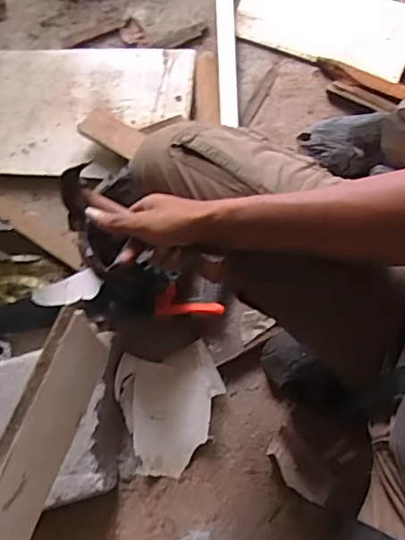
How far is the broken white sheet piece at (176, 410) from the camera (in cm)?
76.1
